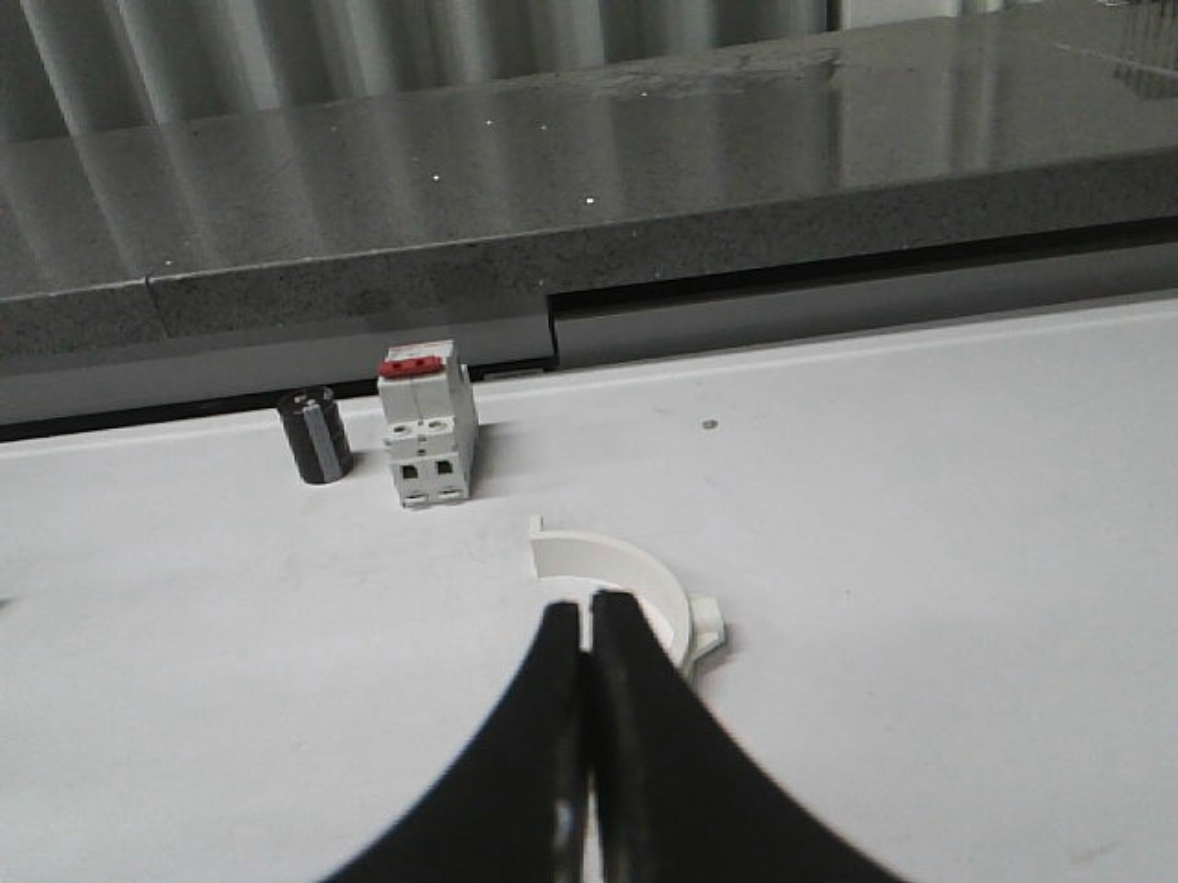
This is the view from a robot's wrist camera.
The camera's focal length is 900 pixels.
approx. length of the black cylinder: 5.1 centimeters.
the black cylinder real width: 2.8 centimeters.
